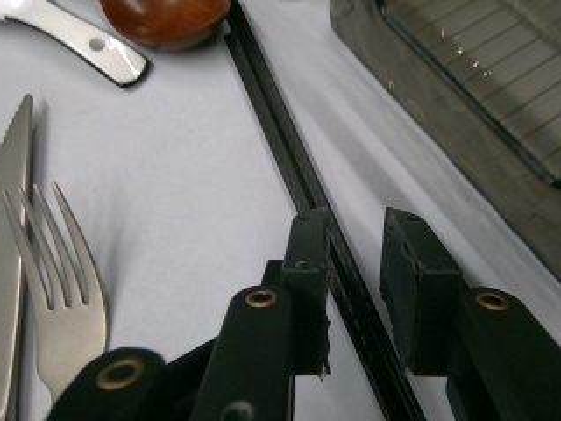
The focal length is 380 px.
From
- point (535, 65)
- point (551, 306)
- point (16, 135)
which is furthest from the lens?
point (16, 135)

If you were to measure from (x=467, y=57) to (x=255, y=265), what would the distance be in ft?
0.376

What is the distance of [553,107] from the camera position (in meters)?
0.129

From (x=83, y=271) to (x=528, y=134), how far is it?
161 mm

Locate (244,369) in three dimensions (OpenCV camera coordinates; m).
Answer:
(-0.005, 0.021, 0.051)

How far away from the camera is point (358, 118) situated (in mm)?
144

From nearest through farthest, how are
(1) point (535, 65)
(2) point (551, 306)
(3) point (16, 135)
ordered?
1. (2) point (551, 306)
2. (1) point (535, 65)
3. (3) point (16, 135)

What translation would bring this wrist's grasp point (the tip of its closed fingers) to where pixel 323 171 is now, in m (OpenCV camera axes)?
(-0.004, -0.021, 0.027)

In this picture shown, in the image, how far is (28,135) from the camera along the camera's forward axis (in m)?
0.159

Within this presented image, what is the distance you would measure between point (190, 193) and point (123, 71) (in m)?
0.064

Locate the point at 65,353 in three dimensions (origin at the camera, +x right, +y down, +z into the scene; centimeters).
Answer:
(-6.7, 4.5, 12.6)

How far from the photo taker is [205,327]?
0.122m

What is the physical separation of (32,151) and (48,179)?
1.6 centimetres

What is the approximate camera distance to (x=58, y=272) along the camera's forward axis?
138mm

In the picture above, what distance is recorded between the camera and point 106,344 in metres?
0.126

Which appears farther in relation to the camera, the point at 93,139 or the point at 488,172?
the point at 93,139

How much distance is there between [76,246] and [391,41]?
128 mm

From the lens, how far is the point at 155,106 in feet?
0.528

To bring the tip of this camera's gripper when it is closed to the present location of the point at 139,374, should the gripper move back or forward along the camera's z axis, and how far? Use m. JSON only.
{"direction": "back", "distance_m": 0.057}

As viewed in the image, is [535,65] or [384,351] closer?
[384,351]

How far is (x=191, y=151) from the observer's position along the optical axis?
0.150 metres

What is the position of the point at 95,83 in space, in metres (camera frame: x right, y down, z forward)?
(-0.079, -0.055, 0.171)

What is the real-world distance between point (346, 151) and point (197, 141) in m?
0.058

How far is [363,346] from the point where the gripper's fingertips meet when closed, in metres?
0.034

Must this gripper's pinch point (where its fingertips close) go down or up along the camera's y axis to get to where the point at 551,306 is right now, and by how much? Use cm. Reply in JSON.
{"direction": "down", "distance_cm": 2.2}

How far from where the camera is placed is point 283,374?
1.95 inches

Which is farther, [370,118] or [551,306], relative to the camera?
[370,118]
